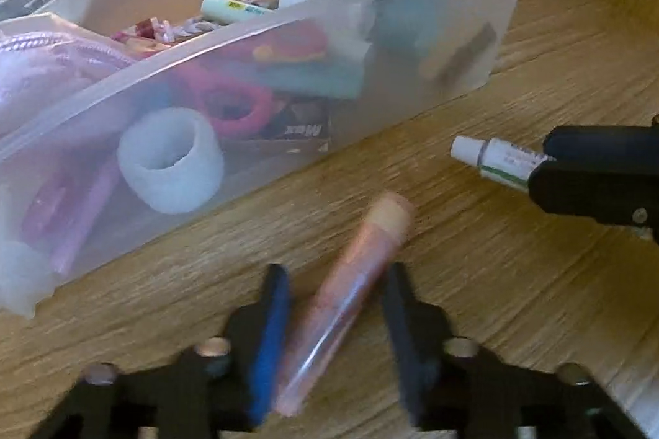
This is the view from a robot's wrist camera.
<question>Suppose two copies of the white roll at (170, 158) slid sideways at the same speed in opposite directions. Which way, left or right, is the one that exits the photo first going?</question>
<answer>left</answer>
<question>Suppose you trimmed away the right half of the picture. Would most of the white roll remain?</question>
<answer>yes</answer>
